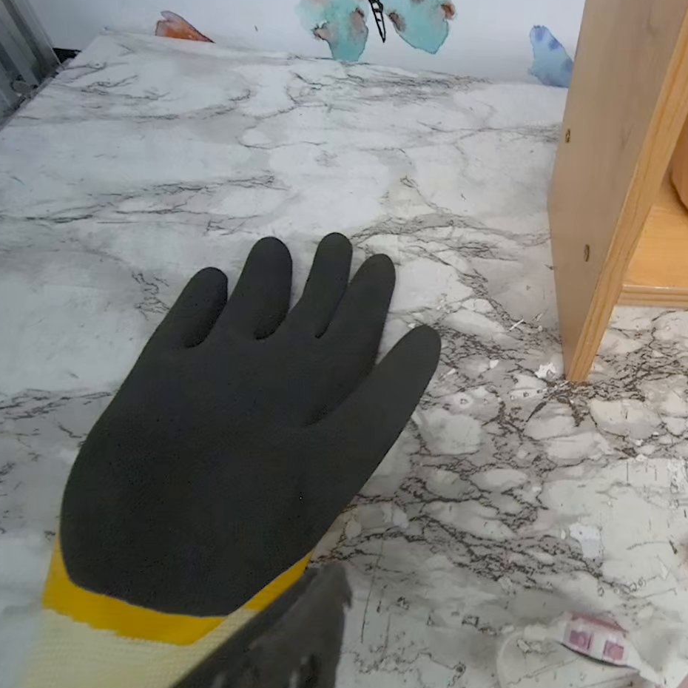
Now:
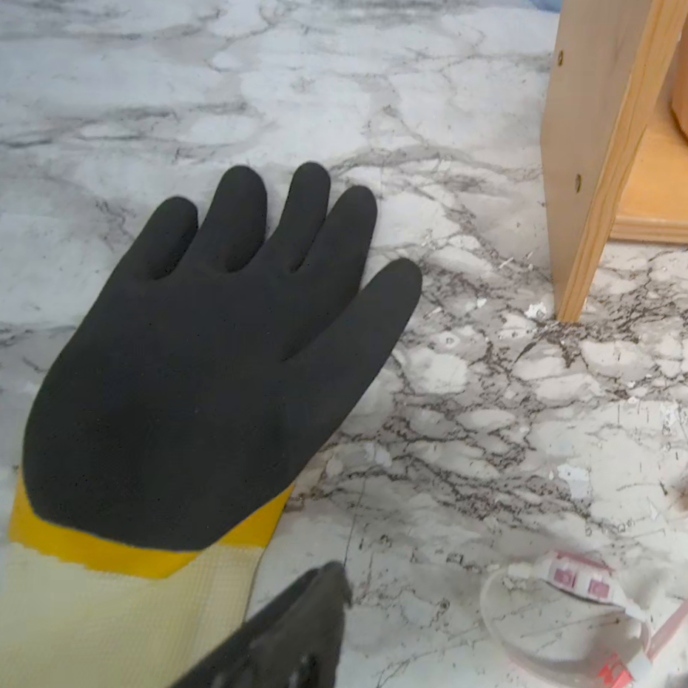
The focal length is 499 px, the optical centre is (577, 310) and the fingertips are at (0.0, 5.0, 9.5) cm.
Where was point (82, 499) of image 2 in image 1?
[114, 565]
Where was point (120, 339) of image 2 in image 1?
[154, 406]
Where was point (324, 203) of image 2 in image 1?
[346, 271]
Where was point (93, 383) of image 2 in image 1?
[127, 449]
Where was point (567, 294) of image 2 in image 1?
[576, 355]
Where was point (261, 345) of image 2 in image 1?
[288, 410]
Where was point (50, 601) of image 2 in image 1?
[80, 669]
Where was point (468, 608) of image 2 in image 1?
[484, 672]
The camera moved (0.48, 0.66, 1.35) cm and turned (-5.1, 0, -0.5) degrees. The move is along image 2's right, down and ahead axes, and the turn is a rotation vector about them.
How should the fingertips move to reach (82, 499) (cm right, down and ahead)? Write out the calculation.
Same point in image 1: (114, 565)
Lens distortion: small
Corrected for the turn = (114, 565) rotated by (5.1, 0, 0.5) degrees = (130, 507)
Shift in x = 130 − 82 = 48 px
Pixels from centre = 130 − 577 = -447 px
Depth = (focal length × move right − pixels from centre × move ahead) / shift = (499 × 0.48 − (-447) × 1.35) / 48 = (239.52 − (-603.45)) / 48 = 842.97 / 48 = 17.6 cm
Right of the camera ≈ -17.6 cm
Down from the camera ≈ 6.3 cm
Offset = (right, down, depth) − fingertips = (-17.6, 6.3, 17.6) − (0.0, 5.0, 9.5) = (-17.6, 1.3, 8.1) cm
Between the fingers? no
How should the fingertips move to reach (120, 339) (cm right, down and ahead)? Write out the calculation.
Same point in image 1: (154, 406)
Lens distortion: small
Corrected for the turn = (154, 406) rotated by (5.1, 0, 0.5) degrees = (159, 357)
Shift in x = 159 − 120 = 39 px
Pixels from centre = 159 − 577 = -418 px
Depth = (focal length × move right − pixels from centre × move ahead) / shift = (499 × 0.48 − (-418) × 1.35) / 39 = (239.52 − (-564.3)) / 39 = 803.82 / 39 = 20.6 cm
Right of the camera ≈ -19.0 cm
Down from the camera ≈ 1.1 cm
Offset = (right, down, depth) − fingertips = (-19.0, 1.1, 20.6) − (0.0, 5.0, 9.5) = (-19.0, -3.9, 11.1) cm
Between the fingers? no
